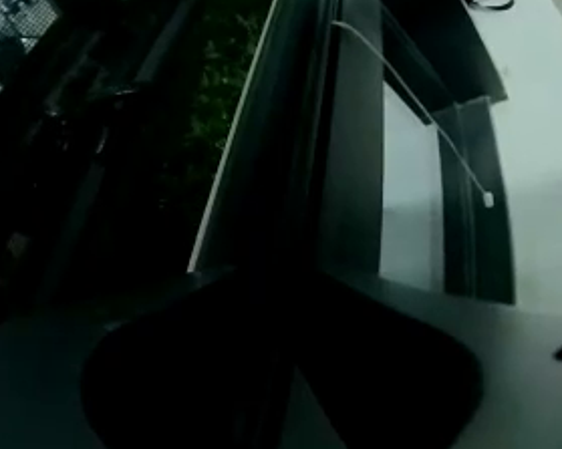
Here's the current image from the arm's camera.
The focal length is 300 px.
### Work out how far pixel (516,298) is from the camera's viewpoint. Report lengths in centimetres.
around 61.4 centimetres

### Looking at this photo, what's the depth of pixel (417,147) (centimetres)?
around 72.7 centimetres

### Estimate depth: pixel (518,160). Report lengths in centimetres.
around 64.0 centimetres

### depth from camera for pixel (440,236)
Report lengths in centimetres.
around 72.1 centimetres

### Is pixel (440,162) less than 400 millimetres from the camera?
no

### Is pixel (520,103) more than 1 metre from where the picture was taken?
no

